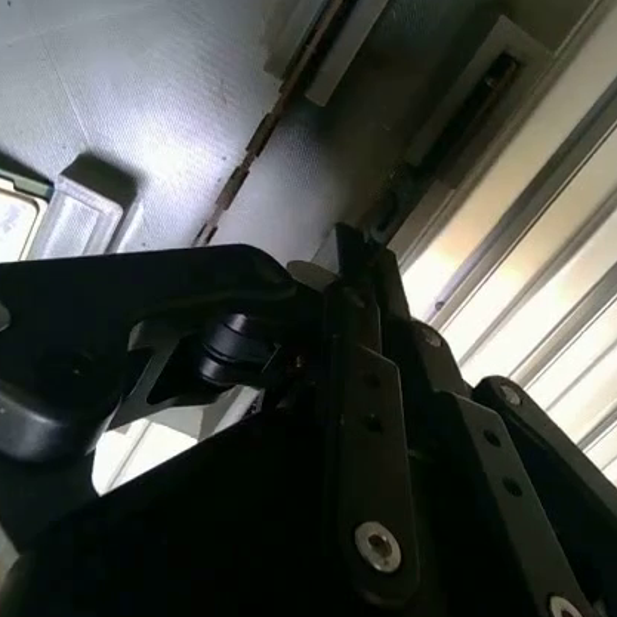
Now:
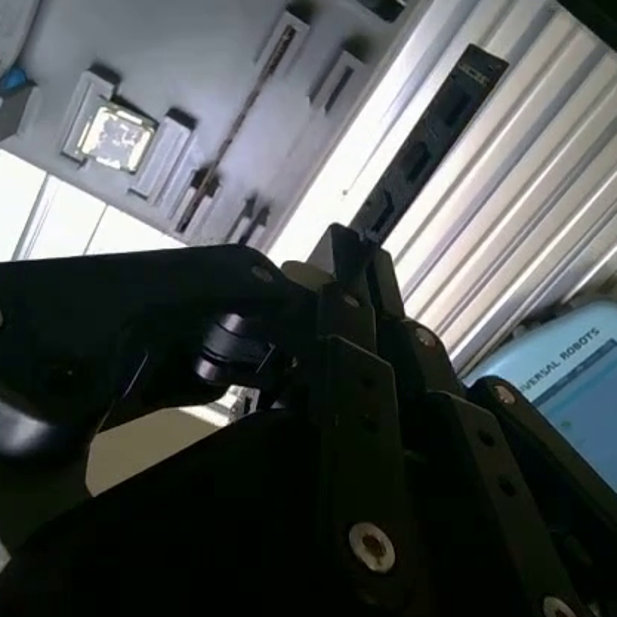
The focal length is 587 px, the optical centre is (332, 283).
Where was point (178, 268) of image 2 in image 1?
on the gripper
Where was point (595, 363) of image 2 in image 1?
out of view
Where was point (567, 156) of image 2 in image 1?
out of view
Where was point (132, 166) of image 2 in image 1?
hidden
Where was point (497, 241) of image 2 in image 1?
out of view
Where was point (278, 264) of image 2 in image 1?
hidden
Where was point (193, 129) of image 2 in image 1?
[129, 202]
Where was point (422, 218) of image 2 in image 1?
[594, 353]
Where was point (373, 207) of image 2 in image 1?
moved
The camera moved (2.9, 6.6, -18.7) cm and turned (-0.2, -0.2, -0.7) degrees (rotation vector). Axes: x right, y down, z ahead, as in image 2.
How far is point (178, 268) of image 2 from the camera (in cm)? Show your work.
Same point in image 1: it moves with the camera, so can't triangulate
Estimated depth ≈ 9.8 cm
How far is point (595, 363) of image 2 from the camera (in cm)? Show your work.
Same point in image 1: out of view, so can't triangulate
Estimated depth ≈ 40.5 cm
